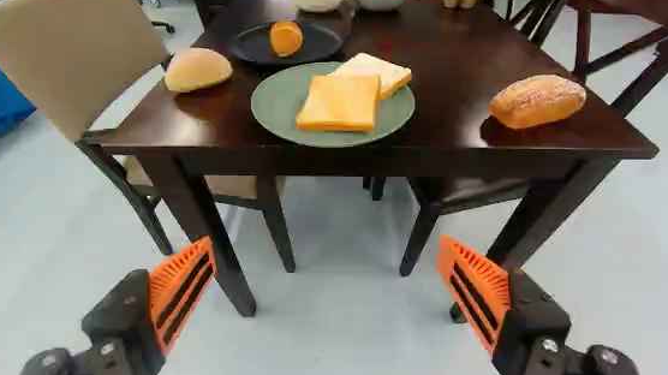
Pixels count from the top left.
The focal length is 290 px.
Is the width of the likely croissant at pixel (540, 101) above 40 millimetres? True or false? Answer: true
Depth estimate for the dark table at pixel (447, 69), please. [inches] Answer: 22.2 inches
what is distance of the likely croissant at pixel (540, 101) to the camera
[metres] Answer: 0.392 metres
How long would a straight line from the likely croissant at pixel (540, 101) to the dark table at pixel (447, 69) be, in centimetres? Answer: 21.4 centimetres
